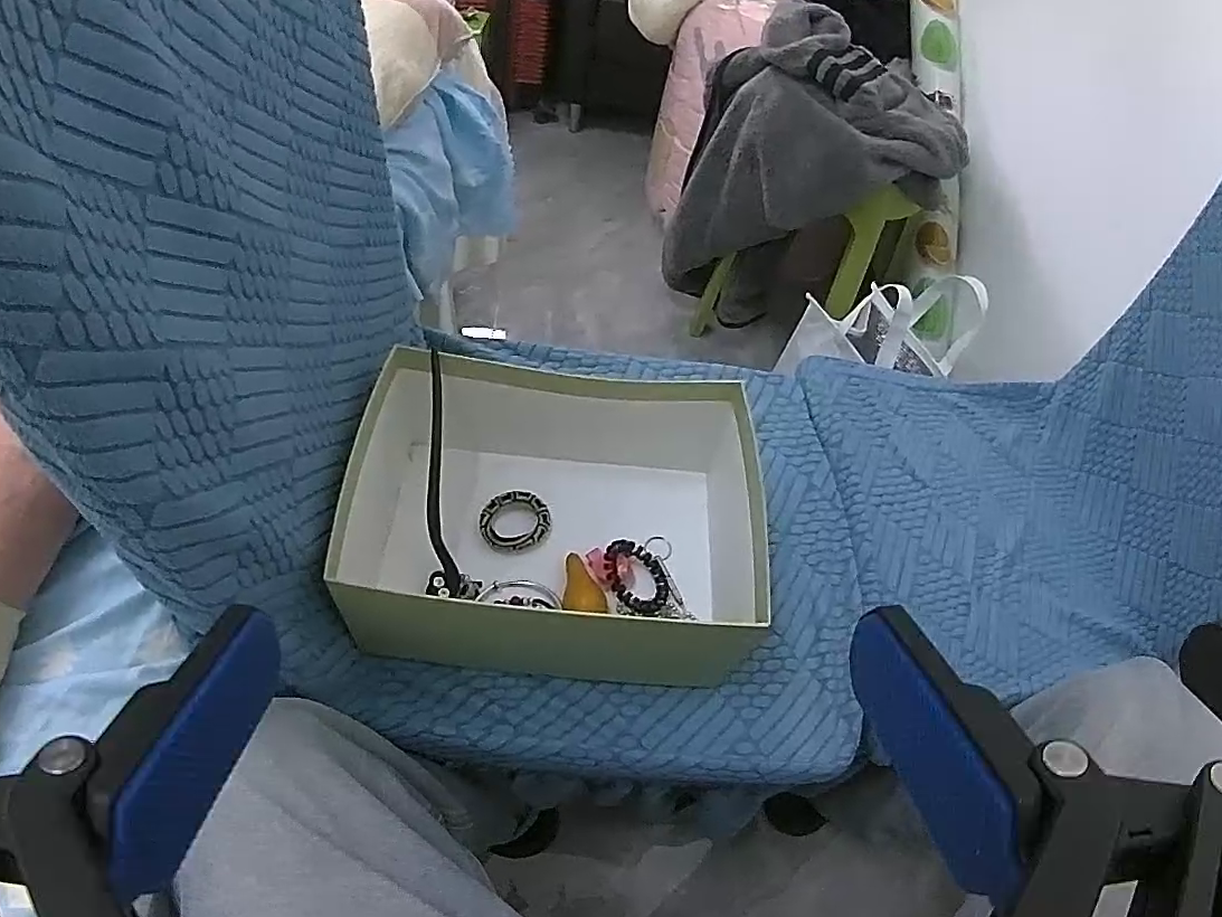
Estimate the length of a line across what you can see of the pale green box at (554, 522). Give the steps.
Real span ≈ 19.5 cm
Endpoints: (537, 674), (572, 377)
Span in the image = √((572 - 537)² + (674 - 377)²) = 299 px
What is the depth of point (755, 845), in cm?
70.4
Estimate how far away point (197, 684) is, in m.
0.08
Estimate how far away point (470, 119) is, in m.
0.74
